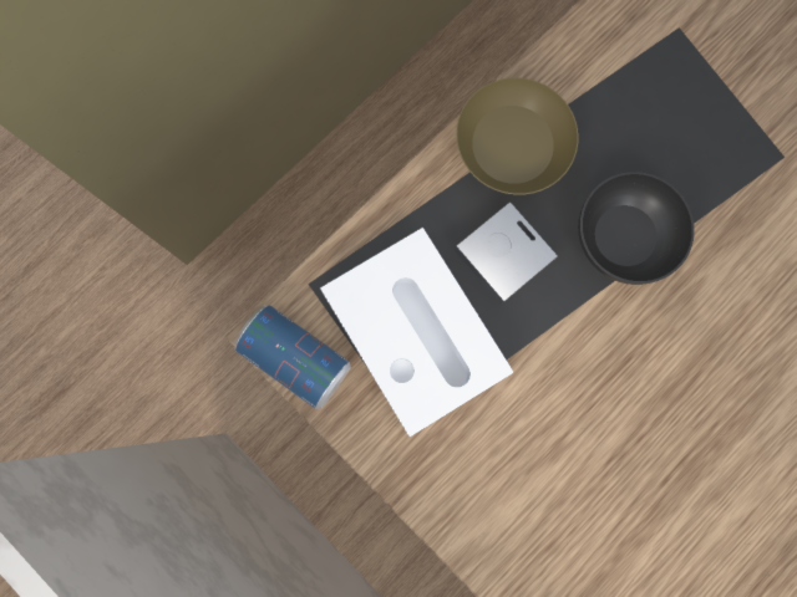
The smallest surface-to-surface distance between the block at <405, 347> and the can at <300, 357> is 1.5 centimetres.
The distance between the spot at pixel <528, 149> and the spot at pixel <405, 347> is 29.8 centimetres.
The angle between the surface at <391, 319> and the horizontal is 0 deg.
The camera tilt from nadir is 9 deg.
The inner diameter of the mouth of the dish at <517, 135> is 14.5 centimetres.
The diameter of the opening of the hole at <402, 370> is 2.8 centimetres.
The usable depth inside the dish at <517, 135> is 3.0 centimetres.
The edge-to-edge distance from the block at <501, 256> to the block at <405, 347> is 2.6 centimetres.
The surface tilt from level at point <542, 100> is 53 deg.
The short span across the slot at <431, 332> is 3.1 centimetres.
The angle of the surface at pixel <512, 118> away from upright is 90 deg.
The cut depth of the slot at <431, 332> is 4.0 centimetres.
